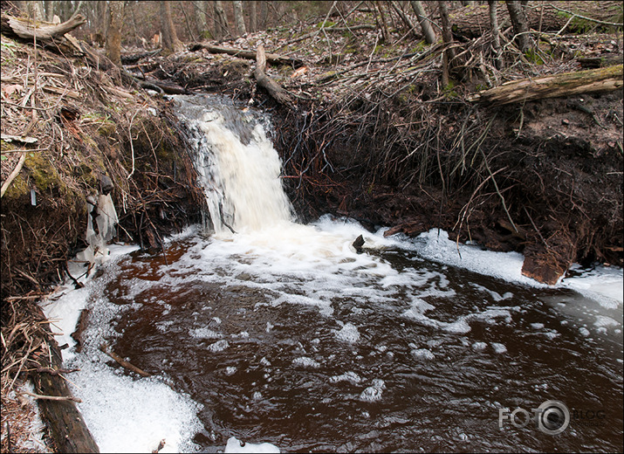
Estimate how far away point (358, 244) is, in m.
5.234
